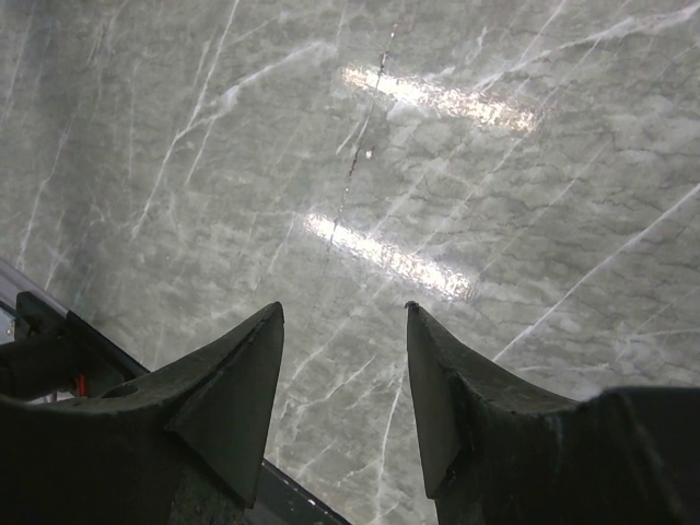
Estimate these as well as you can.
Q1. Which is further off, the surface at (48, 21) or the surface at (289, 510)?
A1. surface at (48, 21)

Q2. In this picture, how far from the camera is the surface at (397, 48), in centimeters? Number only.
A2. 25.1

Q3. Camera distance of the surface at (504, 295), in centimeters? Number only.
A3. 24.1

